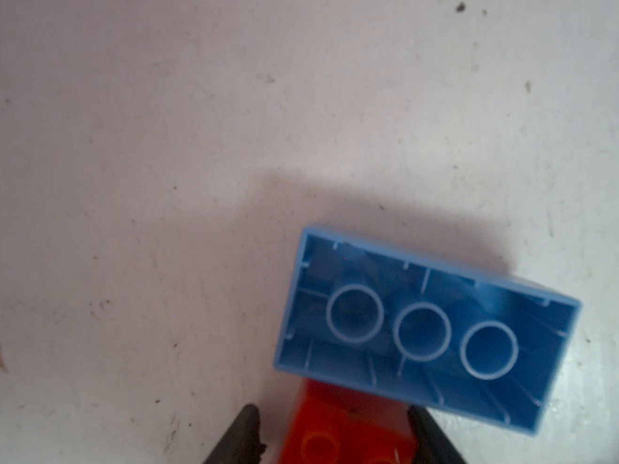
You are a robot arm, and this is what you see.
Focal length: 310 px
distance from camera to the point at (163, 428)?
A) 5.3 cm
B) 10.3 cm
B
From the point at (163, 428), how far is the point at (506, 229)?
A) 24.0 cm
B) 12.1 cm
B
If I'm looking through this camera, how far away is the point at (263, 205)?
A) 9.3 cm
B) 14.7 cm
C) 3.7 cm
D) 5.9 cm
A
